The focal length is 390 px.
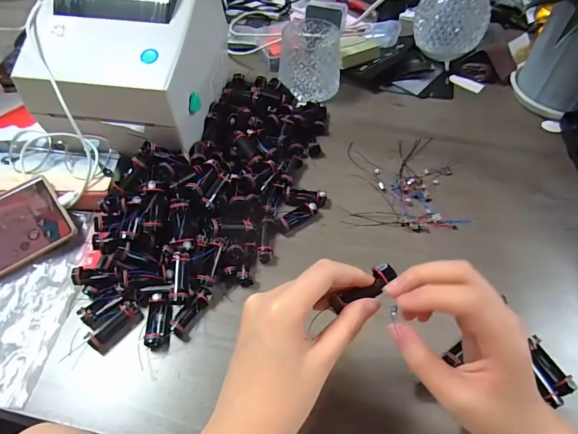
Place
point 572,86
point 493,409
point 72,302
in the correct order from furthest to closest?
1. point 572,86
2. point 72,302
3. point 493,409

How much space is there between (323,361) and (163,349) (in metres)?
0.185

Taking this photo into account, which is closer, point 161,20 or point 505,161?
point 161,20

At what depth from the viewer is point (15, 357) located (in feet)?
1.148

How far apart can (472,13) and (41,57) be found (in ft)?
1.767

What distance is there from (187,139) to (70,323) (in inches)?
8.73

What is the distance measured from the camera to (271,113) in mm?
483

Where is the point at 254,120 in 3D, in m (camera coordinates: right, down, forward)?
(-0.043, -0.121, 0.489)

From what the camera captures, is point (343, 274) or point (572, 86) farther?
point (572, 86)

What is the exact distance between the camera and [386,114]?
0.548 metres

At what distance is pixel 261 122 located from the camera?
48.9 centimetres

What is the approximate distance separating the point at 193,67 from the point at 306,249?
0.763ft

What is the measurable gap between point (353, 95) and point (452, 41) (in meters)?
0.161

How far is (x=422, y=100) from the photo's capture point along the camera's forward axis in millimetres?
565

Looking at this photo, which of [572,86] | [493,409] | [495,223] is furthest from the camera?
[572,86]

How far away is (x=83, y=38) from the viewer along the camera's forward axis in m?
0.408

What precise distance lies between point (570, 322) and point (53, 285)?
0.503 m

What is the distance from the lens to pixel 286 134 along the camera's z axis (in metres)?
0.489

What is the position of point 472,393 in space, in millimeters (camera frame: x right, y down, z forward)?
(108, 103, 230)

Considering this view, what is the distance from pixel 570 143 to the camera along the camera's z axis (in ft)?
1.617

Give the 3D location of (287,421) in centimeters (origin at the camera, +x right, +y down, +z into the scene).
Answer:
(-0.1, 11.5, 22.1)

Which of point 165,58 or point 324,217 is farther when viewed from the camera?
point 324,217

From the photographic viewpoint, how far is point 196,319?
36.9 cm
